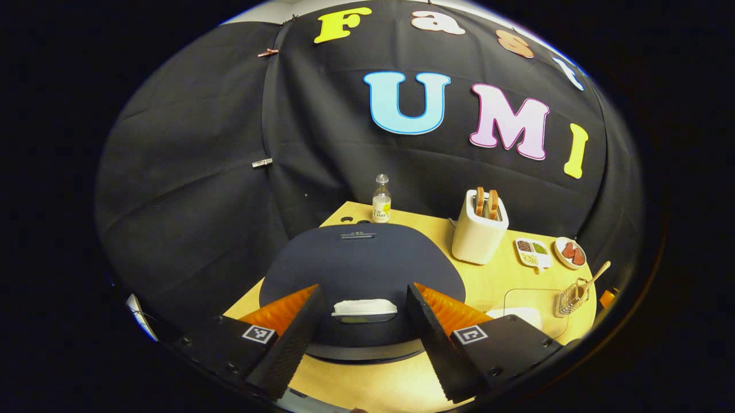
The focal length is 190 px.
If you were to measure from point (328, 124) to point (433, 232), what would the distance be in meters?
0.638

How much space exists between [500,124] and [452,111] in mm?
194

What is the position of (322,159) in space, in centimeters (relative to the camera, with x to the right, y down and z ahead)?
(-20.1, -25.2, 76.5)

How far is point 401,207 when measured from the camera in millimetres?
768

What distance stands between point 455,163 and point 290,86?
0.828 metres

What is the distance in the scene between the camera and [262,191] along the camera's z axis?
2.618ft

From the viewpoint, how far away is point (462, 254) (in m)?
0.456

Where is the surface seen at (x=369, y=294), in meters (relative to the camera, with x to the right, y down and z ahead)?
(0.001, 0.087, 0.149)

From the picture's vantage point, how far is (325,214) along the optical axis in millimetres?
917

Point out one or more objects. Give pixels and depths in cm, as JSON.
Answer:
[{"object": "pale lid button", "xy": [363, 308], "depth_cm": 13.4}]

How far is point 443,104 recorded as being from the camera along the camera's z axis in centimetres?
52.0

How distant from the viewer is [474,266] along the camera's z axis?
17.47 inches

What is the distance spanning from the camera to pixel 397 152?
2.199 ft

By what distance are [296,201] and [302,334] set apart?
88.2 centimetres

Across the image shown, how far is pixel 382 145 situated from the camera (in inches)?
26.46

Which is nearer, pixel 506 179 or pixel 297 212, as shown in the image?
pixel 506 179

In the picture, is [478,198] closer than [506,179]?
Yes

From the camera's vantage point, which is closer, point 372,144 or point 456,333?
point 456,333
